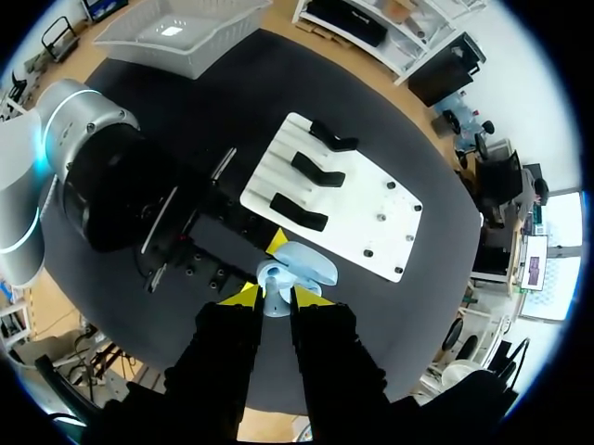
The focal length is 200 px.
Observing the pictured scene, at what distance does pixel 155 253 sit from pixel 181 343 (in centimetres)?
20.2

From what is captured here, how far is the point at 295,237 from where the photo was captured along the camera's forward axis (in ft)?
0.854

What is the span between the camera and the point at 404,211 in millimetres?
300

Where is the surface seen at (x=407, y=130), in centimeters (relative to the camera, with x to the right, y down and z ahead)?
(26.3, -18.5, 32.9)

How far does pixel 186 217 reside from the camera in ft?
0.397

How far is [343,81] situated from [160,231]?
38.6 centimetres

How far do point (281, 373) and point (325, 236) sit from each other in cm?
23.6

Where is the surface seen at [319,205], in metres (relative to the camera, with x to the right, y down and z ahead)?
(0.048, -0.015, 0.264)

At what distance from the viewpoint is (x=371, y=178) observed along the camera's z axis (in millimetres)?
288

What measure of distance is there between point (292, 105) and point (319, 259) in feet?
0.818

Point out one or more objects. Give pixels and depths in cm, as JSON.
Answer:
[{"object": "stand plate", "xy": [354, 213], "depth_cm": 27.6}]

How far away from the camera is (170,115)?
0.228m

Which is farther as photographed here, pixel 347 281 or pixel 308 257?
pixel 347 281

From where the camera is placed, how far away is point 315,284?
0.134m

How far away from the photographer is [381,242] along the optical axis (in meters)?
0.286

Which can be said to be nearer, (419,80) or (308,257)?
(308,257)

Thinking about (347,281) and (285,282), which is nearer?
(285,282)

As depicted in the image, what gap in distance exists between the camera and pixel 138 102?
0.214 meters
